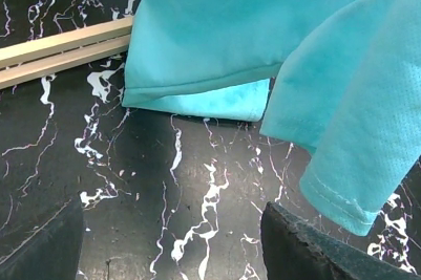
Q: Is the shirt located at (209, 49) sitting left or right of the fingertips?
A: Right
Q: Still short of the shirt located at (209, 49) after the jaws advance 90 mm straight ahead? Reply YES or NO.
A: YES
